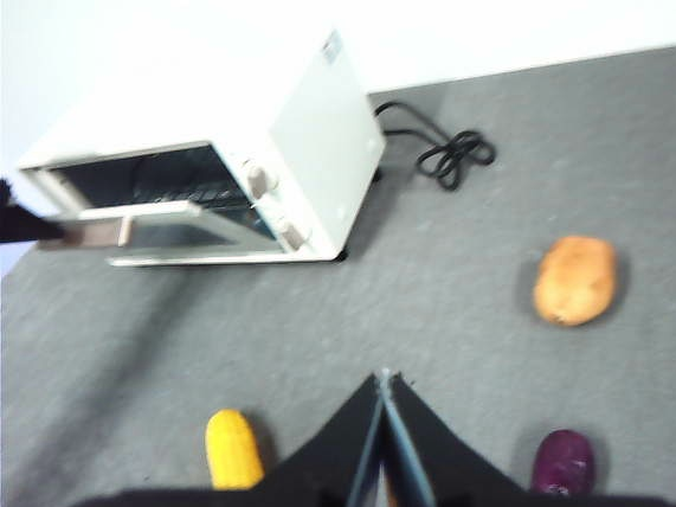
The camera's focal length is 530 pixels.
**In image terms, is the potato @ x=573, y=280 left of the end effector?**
nope

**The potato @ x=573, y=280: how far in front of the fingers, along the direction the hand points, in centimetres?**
30.5 centimetres from the fingertips.

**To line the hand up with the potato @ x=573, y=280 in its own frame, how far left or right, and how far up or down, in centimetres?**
The gripper should go 15.7 centimetres to the right and 8.9 centimetres down.

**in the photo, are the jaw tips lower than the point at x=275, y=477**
Nope.

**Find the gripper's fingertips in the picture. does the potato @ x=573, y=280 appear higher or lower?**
The potato @ x=573, y=280 is higher in the picture.

